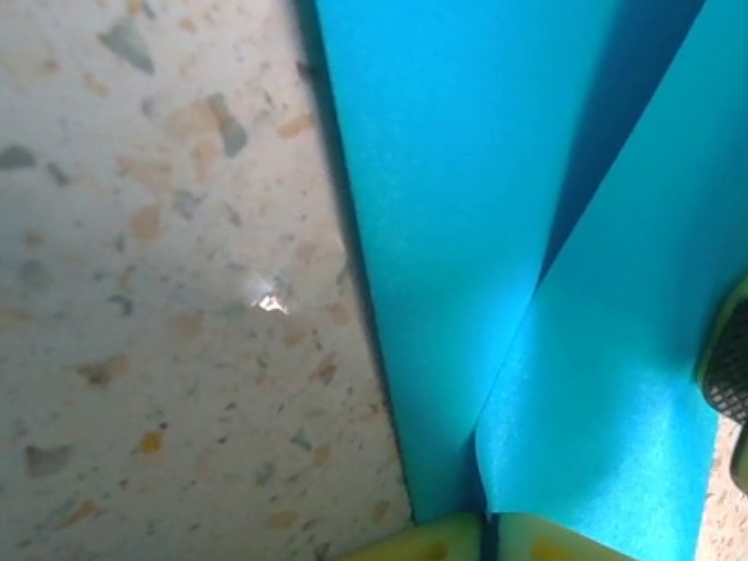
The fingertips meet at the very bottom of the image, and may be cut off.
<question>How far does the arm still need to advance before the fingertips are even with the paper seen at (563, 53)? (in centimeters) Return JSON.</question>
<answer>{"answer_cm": 1.0}</answer>
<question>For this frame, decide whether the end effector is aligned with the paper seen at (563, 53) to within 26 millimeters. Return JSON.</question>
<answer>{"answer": false}</answer>
